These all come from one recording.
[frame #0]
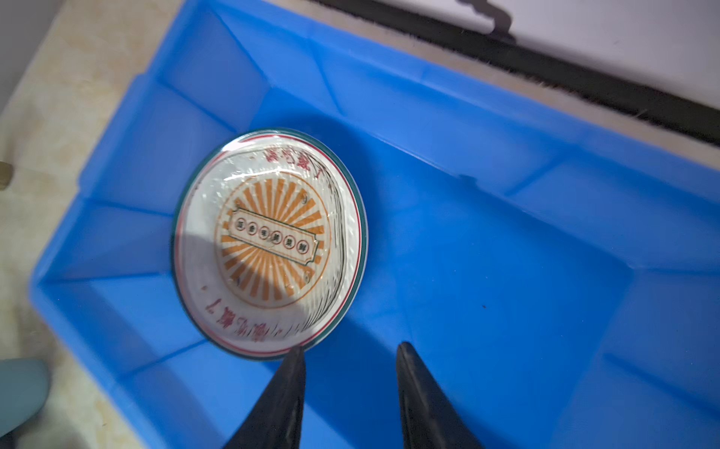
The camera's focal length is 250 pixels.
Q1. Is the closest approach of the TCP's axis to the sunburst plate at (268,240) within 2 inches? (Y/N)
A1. N

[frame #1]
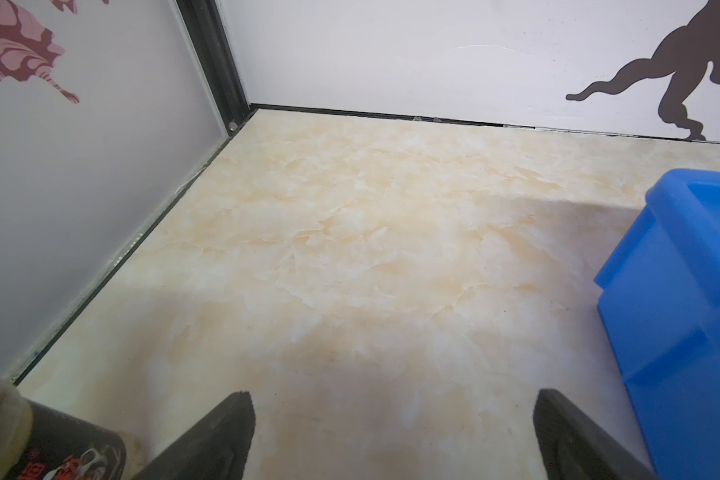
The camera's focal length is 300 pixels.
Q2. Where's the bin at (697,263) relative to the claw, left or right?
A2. Right, no doubt.

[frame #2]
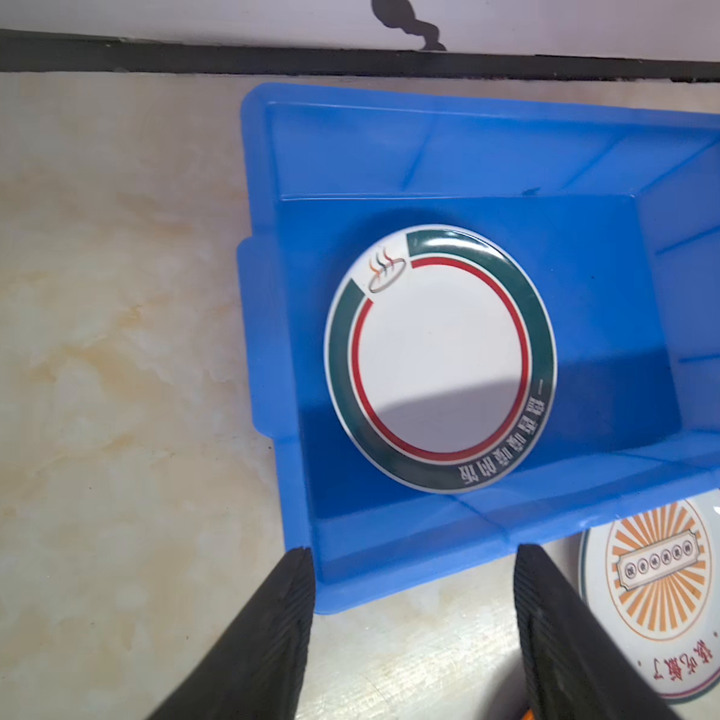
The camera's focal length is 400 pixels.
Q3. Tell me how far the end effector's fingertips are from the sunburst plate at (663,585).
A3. Looks like 14.2 inches.

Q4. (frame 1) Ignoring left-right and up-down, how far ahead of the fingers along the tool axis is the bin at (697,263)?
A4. The bin at (697,263) is 1.8 inches ahead.

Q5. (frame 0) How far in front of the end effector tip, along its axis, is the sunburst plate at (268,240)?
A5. About 5.1 inches, forward only.

